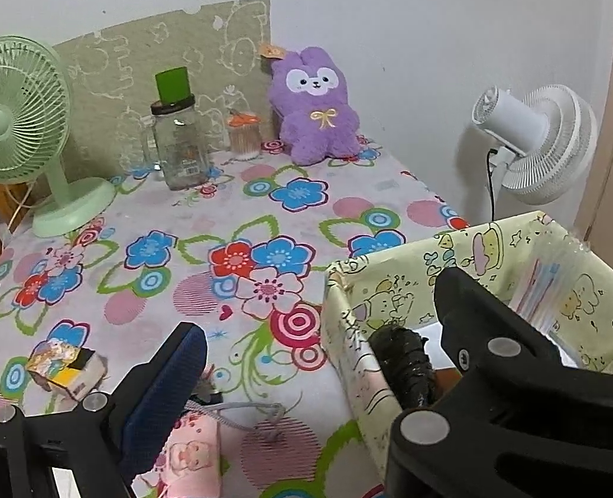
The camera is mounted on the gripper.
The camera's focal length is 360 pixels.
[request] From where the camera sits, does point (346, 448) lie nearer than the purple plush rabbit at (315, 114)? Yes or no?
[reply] Yes.
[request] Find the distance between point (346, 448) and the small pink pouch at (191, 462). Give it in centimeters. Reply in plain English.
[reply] That's roughly 11.0 cm.
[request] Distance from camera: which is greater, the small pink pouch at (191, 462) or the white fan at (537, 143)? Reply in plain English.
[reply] The white fan is further away.
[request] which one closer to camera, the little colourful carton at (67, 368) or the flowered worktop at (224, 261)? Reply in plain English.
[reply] The closer one is the little colourful carton.
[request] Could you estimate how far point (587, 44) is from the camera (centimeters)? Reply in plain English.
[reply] 71.9 cm from the camera.
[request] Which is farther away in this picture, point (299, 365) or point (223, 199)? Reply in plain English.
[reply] Point (223, 199) is the farther one.
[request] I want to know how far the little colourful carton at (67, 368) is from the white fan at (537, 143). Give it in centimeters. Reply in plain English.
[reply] The distance is about 85.6 cm.
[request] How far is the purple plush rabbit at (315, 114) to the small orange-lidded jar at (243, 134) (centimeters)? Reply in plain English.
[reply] About 13.3 cm, straight-line.
